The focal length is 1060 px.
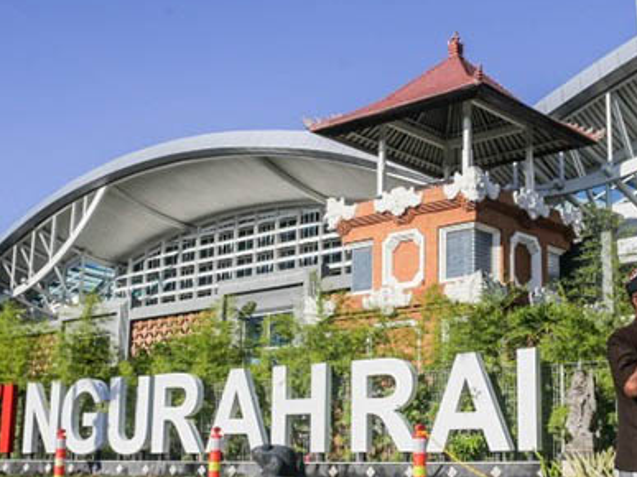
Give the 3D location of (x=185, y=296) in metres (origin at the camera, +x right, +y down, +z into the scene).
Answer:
(-6.11, 2.70, 50.11)

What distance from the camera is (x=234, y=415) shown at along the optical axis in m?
20.2

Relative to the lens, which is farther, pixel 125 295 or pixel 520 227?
pixel 125 295

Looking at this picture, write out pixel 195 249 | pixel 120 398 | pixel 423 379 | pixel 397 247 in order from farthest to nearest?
pixel 195 249 > pixel 397 247 > pixel 120 398 > pixel 423 379

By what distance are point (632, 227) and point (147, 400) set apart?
18325 mm

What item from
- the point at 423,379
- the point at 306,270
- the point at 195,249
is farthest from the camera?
the point at 195,249

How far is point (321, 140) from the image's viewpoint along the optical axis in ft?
129

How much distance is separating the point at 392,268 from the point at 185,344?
19.2 feet

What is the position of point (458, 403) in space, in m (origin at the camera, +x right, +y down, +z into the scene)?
(2.21, 2.62, 16.68)

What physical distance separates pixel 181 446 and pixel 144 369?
20.0 ft

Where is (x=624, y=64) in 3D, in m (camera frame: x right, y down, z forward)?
(9.70, -5.53, 33.07)

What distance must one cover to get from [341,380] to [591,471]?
25.0 ft

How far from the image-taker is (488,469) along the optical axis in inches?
626

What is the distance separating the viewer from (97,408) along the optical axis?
2342 centimetres

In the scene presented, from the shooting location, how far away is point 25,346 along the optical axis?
30.1 meters

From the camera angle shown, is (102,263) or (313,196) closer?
(313,196)

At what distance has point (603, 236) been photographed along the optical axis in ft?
94.8

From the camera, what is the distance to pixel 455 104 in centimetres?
2878

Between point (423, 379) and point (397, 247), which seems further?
point (397, 247)

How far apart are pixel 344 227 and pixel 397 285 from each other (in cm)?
265

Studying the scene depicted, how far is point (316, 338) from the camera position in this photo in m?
21.9

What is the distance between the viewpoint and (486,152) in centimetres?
3139

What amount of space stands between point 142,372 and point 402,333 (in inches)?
316
